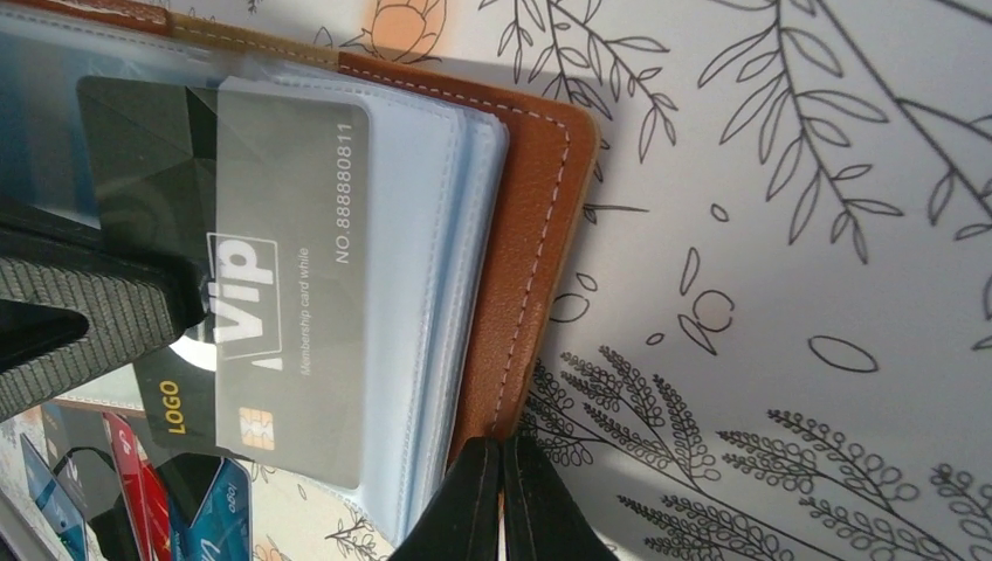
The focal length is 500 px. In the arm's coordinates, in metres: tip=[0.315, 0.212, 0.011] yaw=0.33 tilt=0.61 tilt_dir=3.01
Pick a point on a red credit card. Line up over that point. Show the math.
Red credit card: pixel (146, 501)
Going straight down, the gripper lands at: (515, 457)
Offset right in the picture ≈ -0.182 m
Offset up in the picture ≈ -0.074 m
Picture right, in the arm's axes = (cos(yaw), sin(yaw)) = (cos(0.33), sin(0.33)) = (0.946, 0.324)
Picture up, in the arm's axes = (-sin(yaw), cos(yaw)) = (-0.324, 0.946)
Move = offset right × picture right + offset up × picture up = -0.182 × (0.946, 0.324) + (-0.074) × (-0.324, 0.946) = (-0.148, -0.129) m
Target = tip + move = (0.315, 0.212) + (-0.148, -0.129) = (0.167, 0.083) m
Distance to move = √((-0.148)² + (-0.129)²) = 0.196 m
Already lined up (within 0.02 m)? 0.196 ≥ 0.02, so no
